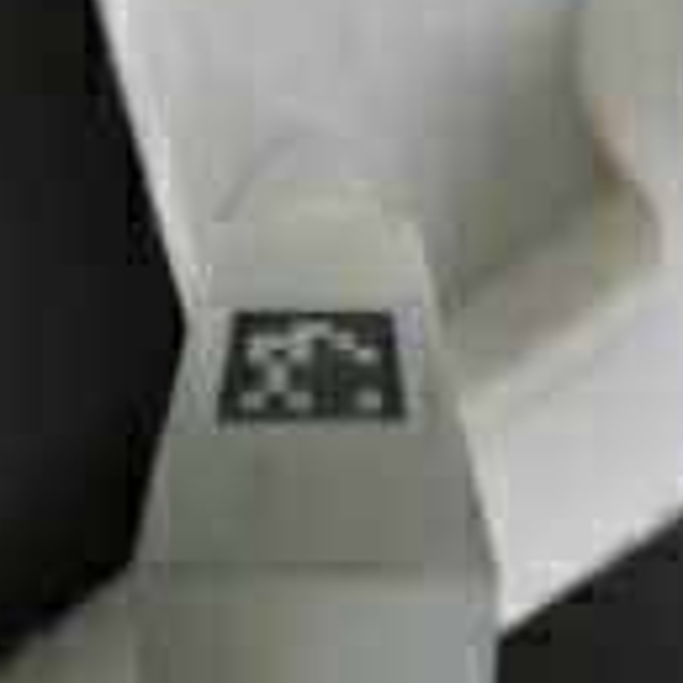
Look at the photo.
- How far off is the surface at [489, 457] from whoever took this picture? Reply in plain English.
- Measured from the camera, the surface at [489, 457] is 5.5 in away.
- Estimate how far the surface at [293, 18] lies from the surface at [420, 172] in the physical scene. Reply in plain English.
- The distance separating the surface at [420, 172] and the surface at [293, 18] is roughly 1.1 in.
- Camera-to-surface at [293, 18] range? Reply in plain English.
- The distance between the lens and the surface at [293, 18] is 5.8 in.
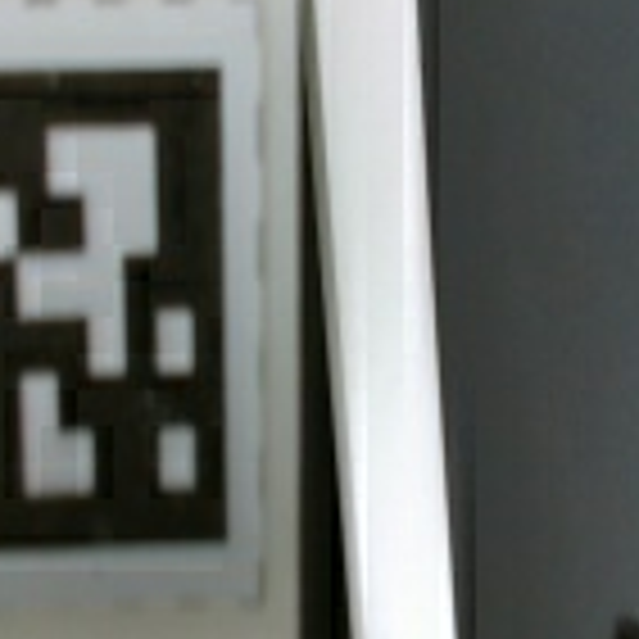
- How far off is the surface at [618, 188] from whoever took this picture? Reply in plain English.
- Measured from the camera, the surface at [618, 188] is 7.4 in away.
- Estimate how far the surface at [70, 70] lies from the surface at [83, 160] in the physical scene. Reply in plain English.
- The distance separating the surface at [83, 160] and the surface at [70, 70] is roughly 0.2 in.
- Camera-to-surface at [396, 274] range? Reply in plain English.
- The distance between the lens and the surface at [396, 274] is 6.2 in.
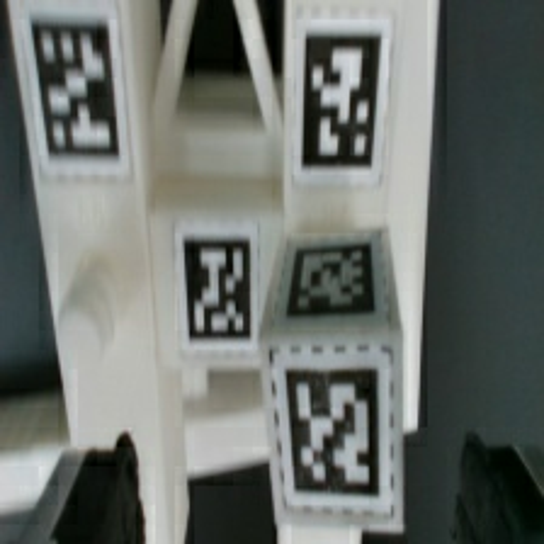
- How far off is the surface at [316, 188] from whoever took this picture? Reply in plain English.
- Measured from the camera, the surface at [316, 188] is 4.3 in away.
- Estimate how far the surface at [426, 506] lies from the surface at [229, 350] in the physical scene. Reply in plain English.
- The distance separating the surface at [229, 350] and the surface at [426, 506] is roughly 8.3 in.
- Camera-to-surface at [200, 268] range? Reply in plain English.
- The distance between the lens and the surface at [200, 268] is 4.6 in.
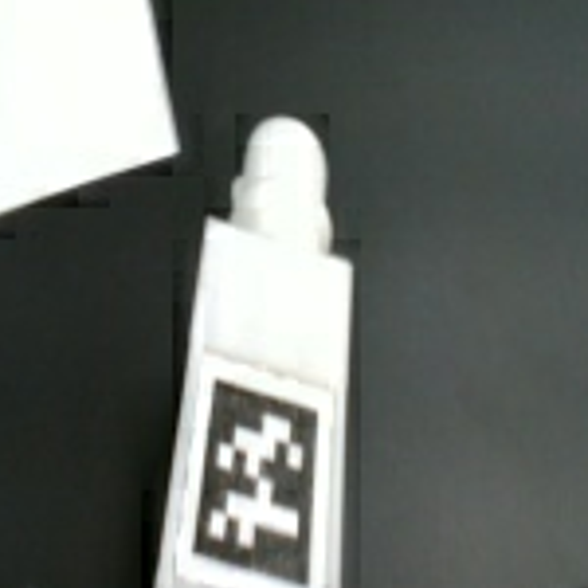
- How far off is the surface at [229, 456] from whoever took this picture? Reply in plain English.
- Measured from the camera, the surface at [229, 456] is 4.3 in away.
- Estimate how far the surface at [123, 119] lies from the surface at [527, 21] in the physical scene. Reply in plain English.
- The distance separating the surface at [527, 21] and the surface at [123, 119] is roughly 5.2 in.
- Camera-to-surface at [327, 225] range? Reply in plain English.
- The distance between the lens and the surface at [327, 225] is 5.6 in.
